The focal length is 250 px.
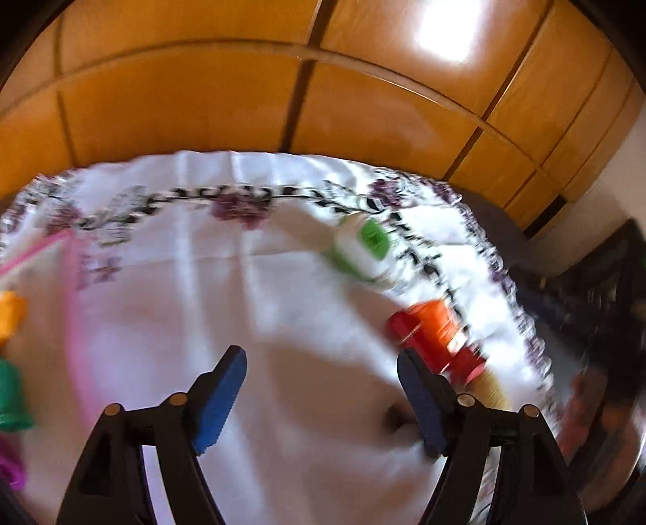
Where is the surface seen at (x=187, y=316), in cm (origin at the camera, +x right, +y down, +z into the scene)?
(-10.4, 2.7, 17.3)

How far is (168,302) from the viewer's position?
173 mm

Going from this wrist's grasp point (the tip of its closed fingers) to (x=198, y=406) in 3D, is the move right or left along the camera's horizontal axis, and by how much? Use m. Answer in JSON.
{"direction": "left", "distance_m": 0.040}

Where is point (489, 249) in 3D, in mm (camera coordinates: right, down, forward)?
(302, -59, 371)

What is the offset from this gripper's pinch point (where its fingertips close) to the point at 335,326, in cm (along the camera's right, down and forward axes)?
(1.3, 0.3, 8.0)

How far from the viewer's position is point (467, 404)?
0.217 feet

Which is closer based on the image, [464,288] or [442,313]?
[442,313]

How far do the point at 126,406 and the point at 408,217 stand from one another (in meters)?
0.381

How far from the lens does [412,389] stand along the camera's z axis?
9.2 centimetres

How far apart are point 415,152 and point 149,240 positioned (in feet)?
1.583

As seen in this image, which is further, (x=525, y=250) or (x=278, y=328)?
(x=525, y=250)

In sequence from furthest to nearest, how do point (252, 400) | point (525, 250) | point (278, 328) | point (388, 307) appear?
point (525, 250)
point (388, 307)
point (278, 328)
point (252, 400)

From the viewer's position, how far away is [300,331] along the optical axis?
19.8 centimetres

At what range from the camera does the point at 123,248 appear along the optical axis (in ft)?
0.584

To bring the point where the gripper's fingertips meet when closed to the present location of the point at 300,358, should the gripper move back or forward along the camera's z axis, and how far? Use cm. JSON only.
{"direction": "forward", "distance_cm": 5.6}

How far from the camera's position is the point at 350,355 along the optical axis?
20.0cm

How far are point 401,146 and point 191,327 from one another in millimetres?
460

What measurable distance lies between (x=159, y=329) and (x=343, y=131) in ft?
1.285

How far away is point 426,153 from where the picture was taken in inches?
17.17

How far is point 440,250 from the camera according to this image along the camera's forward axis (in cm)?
31.5

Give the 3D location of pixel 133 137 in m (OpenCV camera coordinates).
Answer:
(-0.288, -0.222, 0.248)

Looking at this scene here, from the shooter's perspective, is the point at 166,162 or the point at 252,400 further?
the point at 166,162

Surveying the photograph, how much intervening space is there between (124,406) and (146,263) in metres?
0.122

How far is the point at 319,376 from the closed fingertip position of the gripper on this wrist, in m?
0.065

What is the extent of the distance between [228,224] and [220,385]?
0.608 feet

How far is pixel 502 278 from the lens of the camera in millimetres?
338

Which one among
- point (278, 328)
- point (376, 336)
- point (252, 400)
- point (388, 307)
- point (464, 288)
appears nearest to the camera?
point (252, 400)
